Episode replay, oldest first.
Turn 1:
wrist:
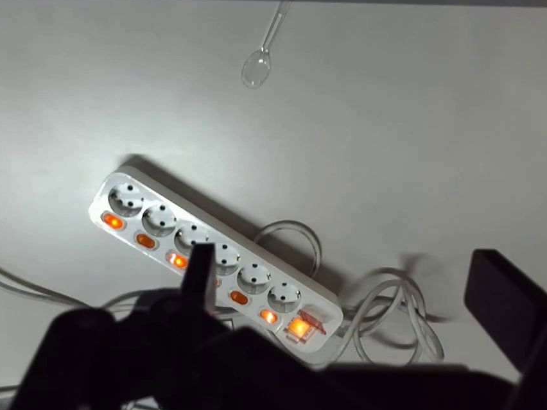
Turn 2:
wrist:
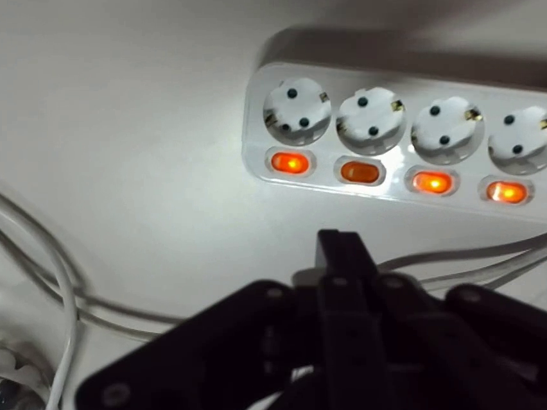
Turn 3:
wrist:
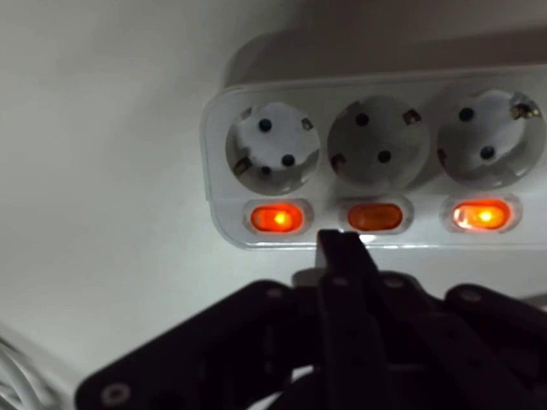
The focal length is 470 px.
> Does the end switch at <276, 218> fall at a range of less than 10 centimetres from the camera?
no
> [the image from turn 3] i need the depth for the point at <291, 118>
20.3 centimetres
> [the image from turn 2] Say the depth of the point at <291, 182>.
28.7 centimetres
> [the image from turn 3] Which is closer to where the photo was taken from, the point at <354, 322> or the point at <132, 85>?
the point at <354, 322>
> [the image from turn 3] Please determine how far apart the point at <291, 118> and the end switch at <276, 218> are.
4.4 centimetres
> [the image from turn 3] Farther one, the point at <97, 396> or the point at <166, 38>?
the point at <166, 38>
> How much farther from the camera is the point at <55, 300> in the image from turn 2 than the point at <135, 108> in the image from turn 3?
12.9 centimetres
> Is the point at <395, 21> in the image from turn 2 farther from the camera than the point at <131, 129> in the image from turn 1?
no
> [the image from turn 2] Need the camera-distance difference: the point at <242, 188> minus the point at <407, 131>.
6.2 centimetres
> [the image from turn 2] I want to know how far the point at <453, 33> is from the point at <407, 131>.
7.1 centimetres
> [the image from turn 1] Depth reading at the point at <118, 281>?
58.1 centimetres
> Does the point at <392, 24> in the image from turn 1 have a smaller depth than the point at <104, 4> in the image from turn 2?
no
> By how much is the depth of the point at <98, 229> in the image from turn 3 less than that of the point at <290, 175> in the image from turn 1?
29.0 centimetres
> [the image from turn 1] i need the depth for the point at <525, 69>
51.7 centimetres
